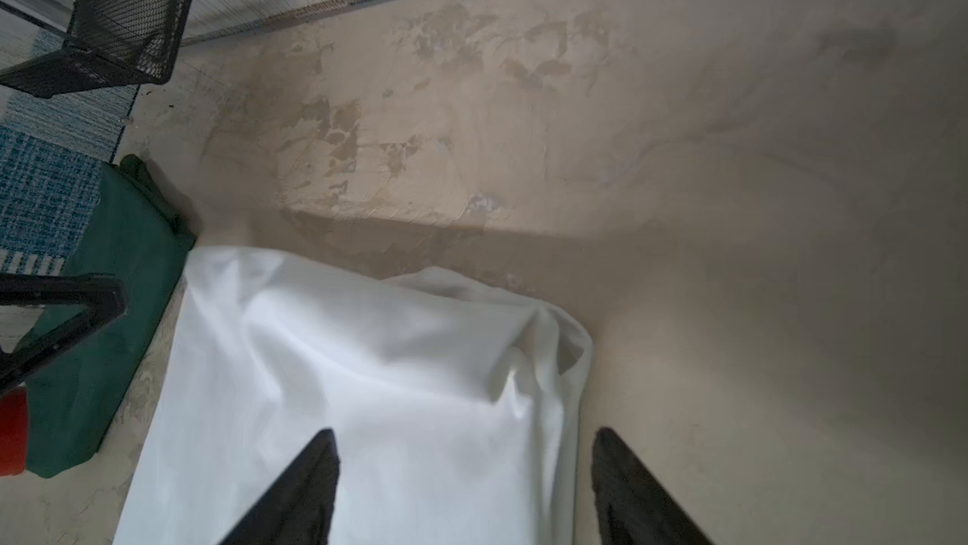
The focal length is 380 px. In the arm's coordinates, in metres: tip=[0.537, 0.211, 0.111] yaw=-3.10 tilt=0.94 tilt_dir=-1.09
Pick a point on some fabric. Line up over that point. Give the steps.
Fabric: pixel (138, 240)
Spot straight below the gripper: (545, 431)
Offset right in the image ≈ -0.387 m
Offset up in the image ≈ 0.140 m
Image right, in the arm's axes = (cos(yaw), sin(yaw)) = (cos(-3.10), sin(-3.10)) = (-0.999, -0.042)
Image up, in the arm's axes = (-sin(yaw), cos(yaw)) = (0.042, -0.999)
Move = offset right · image right + offset up · image up = -0.387 · (-0.999, -0.042) + 0.140 · (0.042, -0.999) = (0.392, -0.124) m
Goal = tip + move = (0.537, 0.211) + (0.392, -0.124) = (0.929, 0.087) m
Length of the move = √(0.392² + (-0.124)²) = 0.411 m
Lined up to begin with (within 0.02 m)? 0.411 ≥ 0.02, so no
